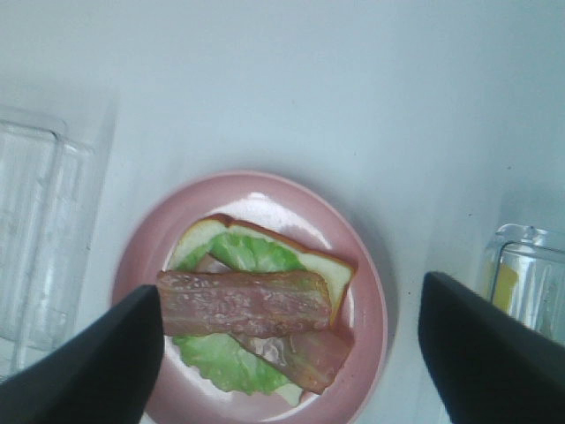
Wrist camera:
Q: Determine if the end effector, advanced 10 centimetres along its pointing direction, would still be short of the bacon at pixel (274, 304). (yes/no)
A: yes
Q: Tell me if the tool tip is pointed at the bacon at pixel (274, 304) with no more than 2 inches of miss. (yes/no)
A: no
